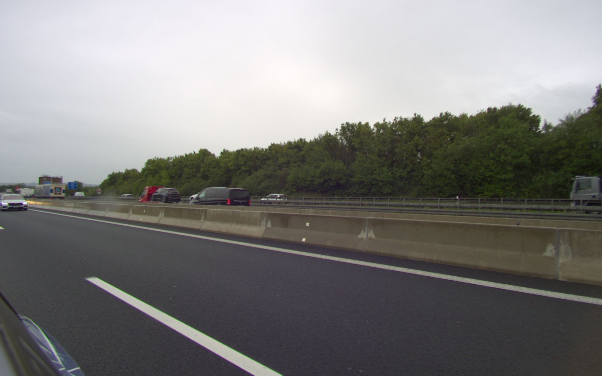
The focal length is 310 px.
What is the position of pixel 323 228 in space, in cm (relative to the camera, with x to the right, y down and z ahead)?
(72, 107, 828)

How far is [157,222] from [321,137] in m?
50.9

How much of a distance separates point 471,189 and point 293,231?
36.5 meters

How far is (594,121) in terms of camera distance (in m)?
32.0

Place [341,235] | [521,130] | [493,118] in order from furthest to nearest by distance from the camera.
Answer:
[493,118] > [521,130] > [341,235]

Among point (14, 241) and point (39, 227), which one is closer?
point (14, 241)

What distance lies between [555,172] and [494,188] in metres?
5.83

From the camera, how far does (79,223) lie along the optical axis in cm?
1619

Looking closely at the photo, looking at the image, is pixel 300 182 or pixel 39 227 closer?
pixel 39 227

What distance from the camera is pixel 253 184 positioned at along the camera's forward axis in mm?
66471

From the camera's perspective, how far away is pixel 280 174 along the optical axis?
6364cm

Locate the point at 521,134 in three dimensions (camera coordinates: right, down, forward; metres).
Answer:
(24.47, -5.51, 34.02)

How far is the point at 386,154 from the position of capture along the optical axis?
51193 millimetres

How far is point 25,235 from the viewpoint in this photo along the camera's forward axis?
451 inches

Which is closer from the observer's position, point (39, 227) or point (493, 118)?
point (39, 227)

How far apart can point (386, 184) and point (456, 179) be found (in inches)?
370

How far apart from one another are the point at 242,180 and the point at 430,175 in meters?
42.5

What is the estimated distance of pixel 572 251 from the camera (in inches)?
199

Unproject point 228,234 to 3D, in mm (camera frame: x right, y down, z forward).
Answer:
(-2317, 1592, 10694)

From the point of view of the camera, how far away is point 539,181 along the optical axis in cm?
3329

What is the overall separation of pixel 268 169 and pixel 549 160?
4680 cm

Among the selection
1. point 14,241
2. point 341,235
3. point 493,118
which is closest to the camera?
point 341,235

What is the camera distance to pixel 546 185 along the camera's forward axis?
113ft
